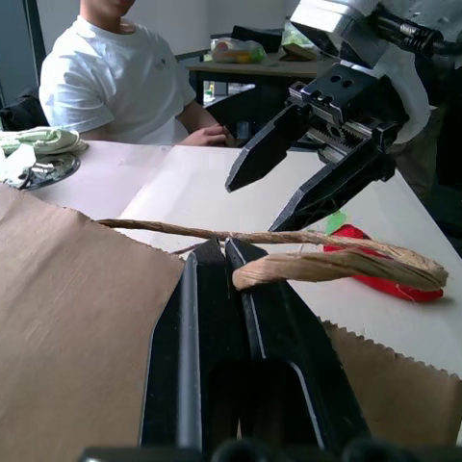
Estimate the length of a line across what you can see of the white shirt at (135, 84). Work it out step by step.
Physical span ≈ 36.9 cm
Edge pixels: (43, 71), (194, 93)
Span in pixels = sqrt((194 - 43)^2 + (93 - 71)^2) = 153 px
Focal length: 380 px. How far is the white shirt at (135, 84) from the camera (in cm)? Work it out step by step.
Depth = focal length * physical span / span in pixels = 380 * 36.9 / 153 = 91.6 cm
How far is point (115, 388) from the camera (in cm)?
9.8
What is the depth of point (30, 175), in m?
0.583
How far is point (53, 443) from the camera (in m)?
0.091
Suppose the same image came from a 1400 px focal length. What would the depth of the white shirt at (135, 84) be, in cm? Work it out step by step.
Depth = focal length * physical span / span in pixels = 1400 * 36.9 / 153 = 337.6 cm
